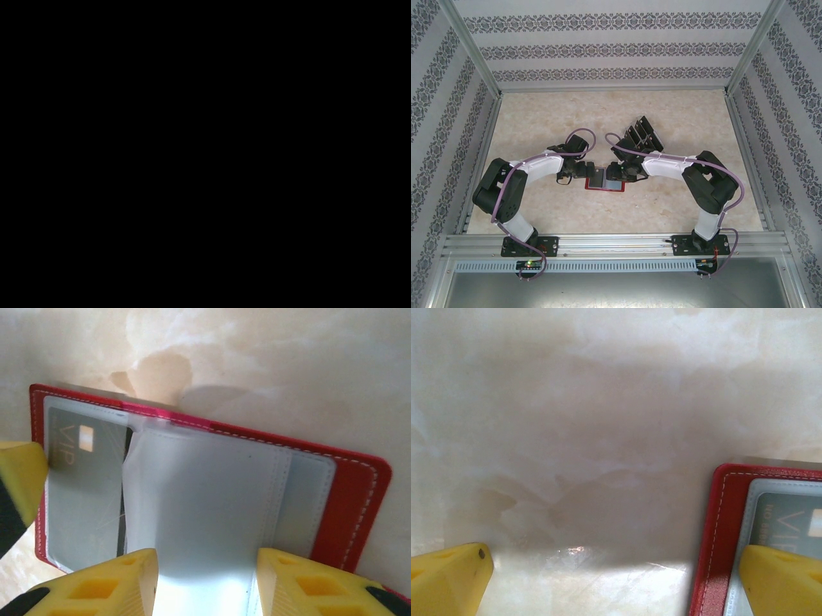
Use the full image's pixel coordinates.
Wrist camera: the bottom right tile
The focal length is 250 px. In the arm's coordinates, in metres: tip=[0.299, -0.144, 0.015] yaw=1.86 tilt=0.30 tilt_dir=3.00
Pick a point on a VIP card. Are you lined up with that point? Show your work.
VIP card: at (790, 520)
Spot straight below the gripper: (612, 551)
Error right in the picture: about 0.066 m
Error up in the picture: about 0.014 m
Picture right, in the arm's axes = (cos(yaw), sin(yaw)) = (cos(1.86), sin(1.86)) = (-0.285, 0.958)
Picture up, in the arm's axes = (-sin(yaw), cos(yaw)) = (-0.958, -0.285)
Move = error right * picture right + error up * picture up = 0.066 * (-0.285, 0.958) + 0.014 * (-0.958, -0.285) = (-0.032, 0.059) m
Goal = tip + move = (0.299, -0.144) + (-0.032, 0.059) = (0.267, -0.085) m
Length of the move = sqrt((-0.032)^2 + 0.059^2) = 0.067 m
Lined up (within 0.02 m)? 0.067 >= 0.02, so no
